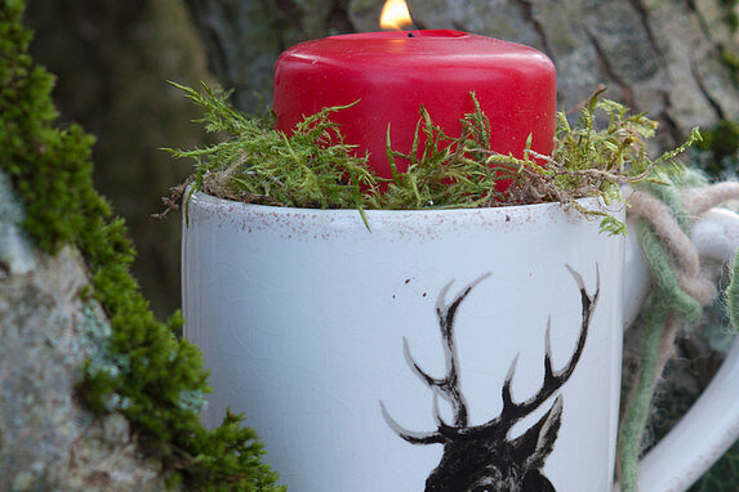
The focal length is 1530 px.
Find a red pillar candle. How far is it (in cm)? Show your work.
Pixel: (415, 85)
Edge pixels: (274, 83), (555, 93)
Apparent size = sqrt((555 - 274)^2 + (93 - 83)^2) = 281 px
Actual size ≈ 5.2 cm
Distance from the camera = focal length * actual size / apparent size = 1530 * 5.2 / 281 = 28.3 cm
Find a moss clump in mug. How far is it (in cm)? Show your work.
Pixel: (423, 168)
Edge pixels: (176, 155), (686, 146)
Apparent size = sqrt((686 - 176)^2 + (155 - 146)^2) = 510 px
Actual size ≈ 9.6 cm
Distance from the camera = focal length * actual size / apparent size = 1530 * 9.6 / 510 = 28.8 cm
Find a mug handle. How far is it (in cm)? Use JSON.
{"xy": [717, 397], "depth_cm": 35.3}
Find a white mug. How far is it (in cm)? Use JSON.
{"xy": [455, 417], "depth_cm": 28.6}
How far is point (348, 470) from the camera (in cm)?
28.9
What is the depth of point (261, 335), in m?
0.29
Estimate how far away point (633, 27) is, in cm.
41.3
